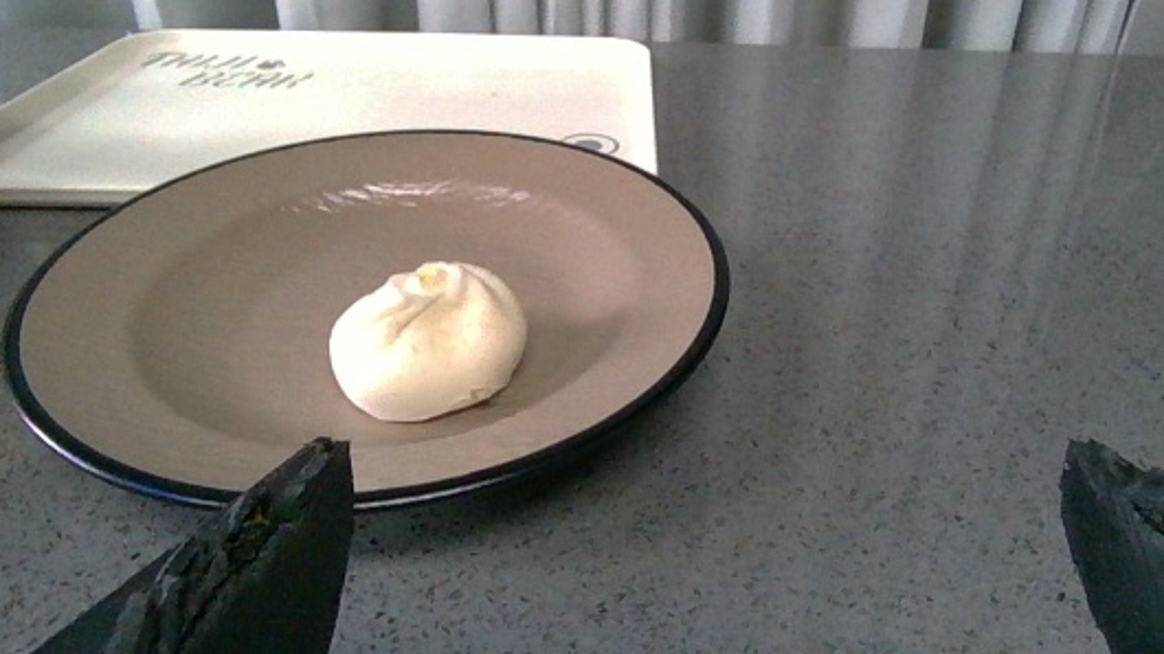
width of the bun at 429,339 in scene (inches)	2.3
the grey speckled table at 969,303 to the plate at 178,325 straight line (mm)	306
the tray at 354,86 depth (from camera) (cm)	58.8
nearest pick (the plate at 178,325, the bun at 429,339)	bun
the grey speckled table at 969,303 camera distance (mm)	370
